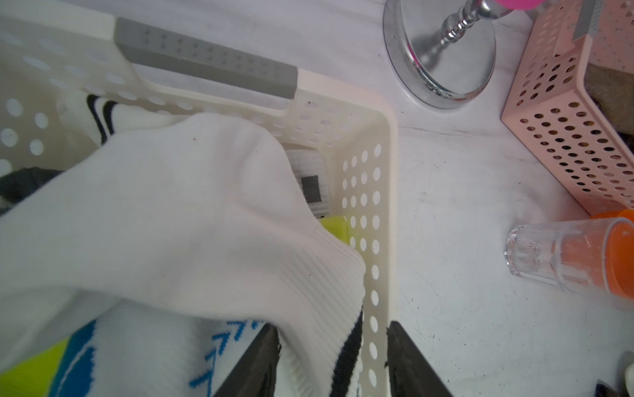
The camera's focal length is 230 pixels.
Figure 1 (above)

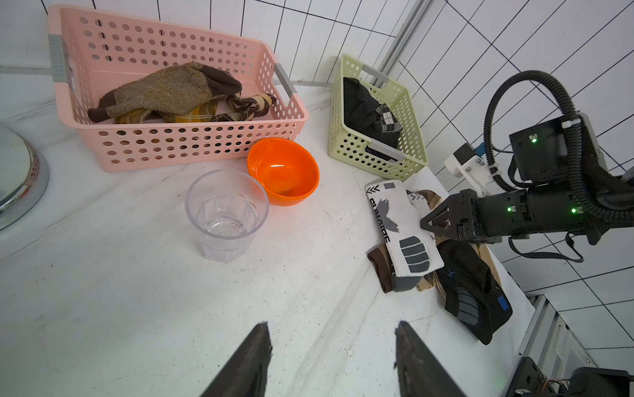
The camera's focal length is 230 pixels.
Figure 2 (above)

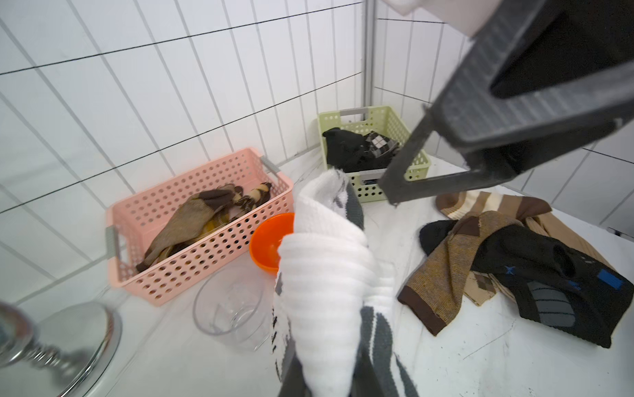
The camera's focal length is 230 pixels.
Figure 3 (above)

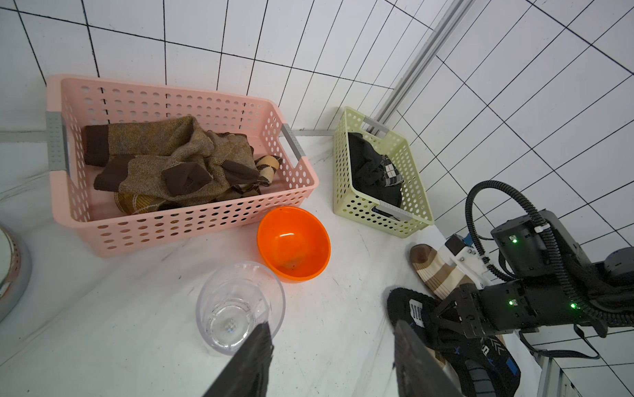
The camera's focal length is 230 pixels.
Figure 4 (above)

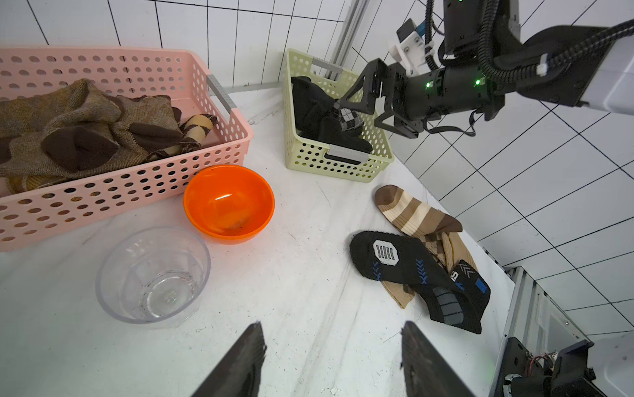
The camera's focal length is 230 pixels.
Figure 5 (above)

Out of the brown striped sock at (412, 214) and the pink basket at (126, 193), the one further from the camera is the brown striped sock.
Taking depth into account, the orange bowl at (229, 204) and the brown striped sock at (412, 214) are 0.346 meters apart.
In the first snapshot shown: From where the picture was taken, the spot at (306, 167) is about 0.187 meters away.
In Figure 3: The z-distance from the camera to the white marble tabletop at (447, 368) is 0.275 meters.
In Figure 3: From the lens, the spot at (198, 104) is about 0.491 meters away.
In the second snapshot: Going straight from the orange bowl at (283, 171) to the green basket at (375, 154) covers 0.197 meters.
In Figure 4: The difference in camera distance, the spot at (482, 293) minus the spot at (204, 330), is 0.120 meters.
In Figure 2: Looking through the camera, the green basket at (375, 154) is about 0.470 meters away.
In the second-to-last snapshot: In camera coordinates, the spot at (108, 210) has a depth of 0.296 meters.
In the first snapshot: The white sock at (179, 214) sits 0.099 meters from the camera.
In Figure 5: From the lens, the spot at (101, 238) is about 0.281 meters away.
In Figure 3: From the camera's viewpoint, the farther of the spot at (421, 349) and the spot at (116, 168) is the spot at (116, 168).
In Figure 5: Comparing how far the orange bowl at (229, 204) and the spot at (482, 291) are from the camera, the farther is the spot at (482, 291).
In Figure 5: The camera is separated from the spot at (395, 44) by 0.350 meters.
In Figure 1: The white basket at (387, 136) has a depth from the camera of 0.142 meters.
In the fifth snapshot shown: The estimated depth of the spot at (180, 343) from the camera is 0.256 meters.
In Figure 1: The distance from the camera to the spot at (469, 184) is 0.267 meters.
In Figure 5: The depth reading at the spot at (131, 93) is 0.392 meters.
